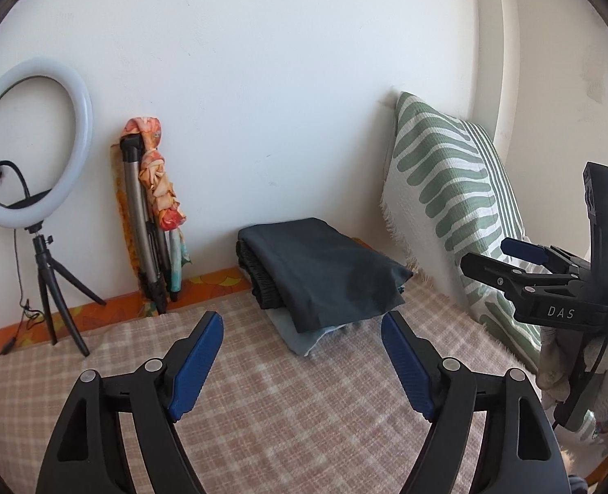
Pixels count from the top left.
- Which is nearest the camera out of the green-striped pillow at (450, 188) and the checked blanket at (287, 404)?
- the checked blanket
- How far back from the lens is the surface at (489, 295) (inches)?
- 16.9 in
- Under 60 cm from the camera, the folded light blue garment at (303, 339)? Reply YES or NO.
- YES
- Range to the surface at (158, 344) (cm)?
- 33.2 cm
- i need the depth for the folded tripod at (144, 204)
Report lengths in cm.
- 30.9 cm
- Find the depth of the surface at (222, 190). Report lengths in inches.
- 17.3 in
